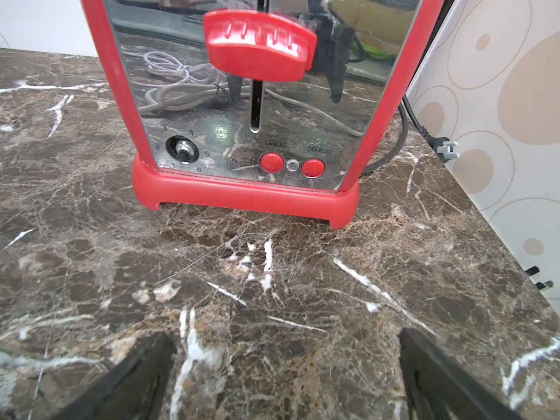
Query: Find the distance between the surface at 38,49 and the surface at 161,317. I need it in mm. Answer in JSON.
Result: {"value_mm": 430}
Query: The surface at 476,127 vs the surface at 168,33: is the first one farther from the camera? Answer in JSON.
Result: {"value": true}
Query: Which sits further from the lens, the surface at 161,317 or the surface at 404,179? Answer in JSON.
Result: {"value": "surface at 404,179"}
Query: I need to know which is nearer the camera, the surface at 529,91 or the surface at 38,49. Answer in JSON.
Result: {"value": "surface at 529,91"}
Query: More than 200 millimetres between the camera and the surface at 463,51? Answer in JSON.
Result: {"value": true}
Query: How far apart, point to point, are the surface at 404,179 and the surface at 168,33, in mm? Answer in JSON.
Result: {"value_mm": 247}
